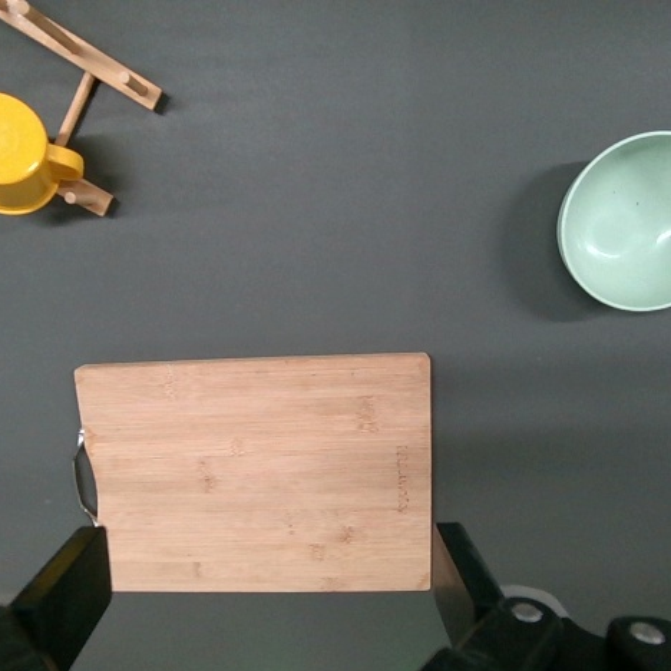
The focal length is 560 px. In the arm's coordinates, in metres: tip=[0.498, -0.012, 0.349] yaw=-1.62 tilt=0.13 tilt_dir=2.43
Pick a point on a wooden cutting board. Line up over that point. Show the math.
Wooden cutting board: at (251, 473)
Going straight down, the gripper lands at: (327, 346)
Error right in the image ≈ -0.074 m
Error up in the image ≈ -0.123 m
Image right, in the arm's axes = (cos(yaw), sin(yaw)) = (cos(-1.62), sin(-1.62)) = (-0.049, -0.999)
Image up, in the arm's axes = (-sin(yaw), cos(yaw)) = (0.999, -0.049)
Move = error right · image right + error up · image up = -0.074 · (-0.049, -0.999) + (-0.123) · (0.999, -0.049) = (-0.119, 0.080) m
New position = tip + move = (0.498, -0.012) + (-0.119, 0.080) = (0.379, 0.068) m
Length of the move = √((-0.119)² + 0.080²) = 0.143 m
Already lined up (within 0.02 m)? 0.143 ≥ 0.02, so no
